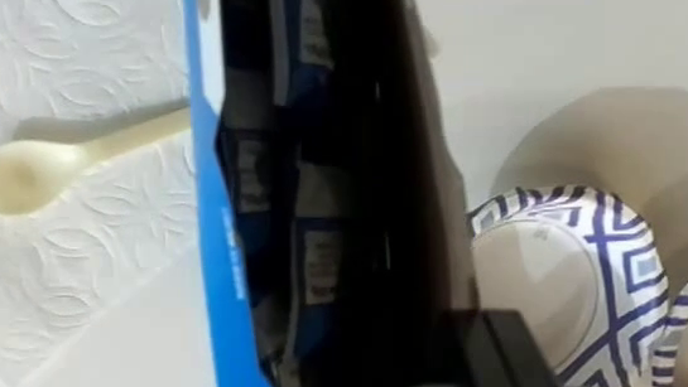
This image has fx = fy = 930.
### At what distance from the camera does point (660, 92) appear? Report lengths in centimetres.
53.7cm

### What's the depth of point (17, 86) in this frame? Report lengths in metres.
0.451m

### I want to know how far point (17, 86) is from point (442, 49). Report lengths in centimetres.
21.7cm

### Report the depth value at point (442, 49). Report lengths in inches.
19.7in

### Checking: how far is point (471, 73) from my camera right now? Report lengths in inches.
20.0in

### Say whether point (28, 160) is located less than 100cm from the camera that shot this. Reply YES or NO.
YES

